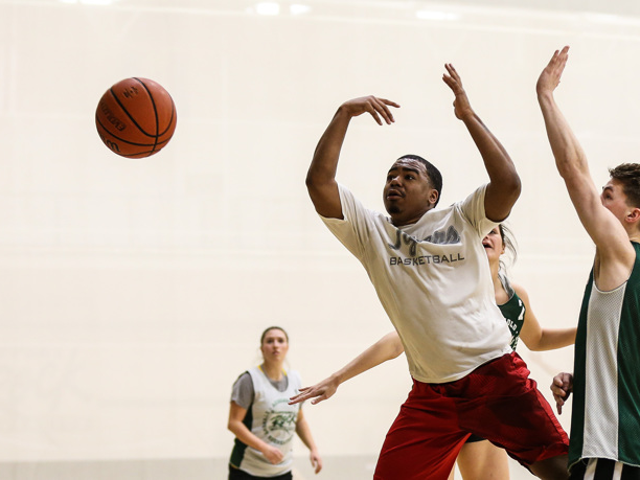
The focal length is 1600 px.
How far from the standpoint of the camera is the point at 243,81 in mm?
15669

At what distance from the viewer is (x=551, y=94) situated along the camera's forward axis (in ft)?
18.5

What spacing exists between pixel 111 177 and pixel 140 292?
1.13 m

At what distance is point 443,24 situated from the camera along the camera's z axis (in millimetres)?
16569

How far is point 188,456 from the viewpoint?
14530mm

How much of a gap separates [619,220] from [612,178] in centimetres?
29

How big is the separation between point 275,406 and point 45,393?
13.4ft

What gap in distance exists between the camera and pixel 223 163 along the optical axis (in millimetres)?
15494

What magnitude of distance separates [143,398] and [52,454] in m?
0.98

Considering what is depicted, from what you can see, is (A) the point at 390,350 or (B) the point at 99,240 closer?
(A) the point at 390,350

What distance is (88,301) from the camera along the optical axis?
14747 mm

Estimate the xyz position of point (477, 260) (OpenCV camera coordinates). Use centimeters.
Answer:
(63, 8, 645)

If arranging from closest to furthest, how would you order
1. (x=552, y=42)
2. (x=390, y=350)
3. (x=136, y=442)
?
(x=390, y=350) < (x=136, y=442) < (x=552, y=42)

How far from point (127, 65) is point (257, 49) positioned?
130 centimetres

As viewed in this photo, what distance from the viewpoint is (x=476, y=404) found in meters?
6.29

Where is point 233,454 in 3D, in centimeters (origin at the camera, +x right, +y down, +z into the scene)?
(-58, 143, 1075)

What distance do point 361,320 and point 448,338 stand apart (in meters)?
9.26

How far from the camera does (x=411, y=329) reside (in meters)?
6.40

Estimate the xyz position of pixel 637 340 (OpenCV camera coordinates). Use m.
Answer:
(1.02, 0.32, 5.15)

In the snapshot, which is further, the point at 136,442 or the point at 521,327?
the point at 136,442

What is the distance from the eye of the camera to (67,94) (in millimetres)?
15175

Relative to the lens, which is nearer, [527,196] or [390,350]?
[390,350]

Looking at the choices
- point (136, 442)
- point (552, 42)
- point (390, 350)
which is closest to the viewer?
point (390, 350)
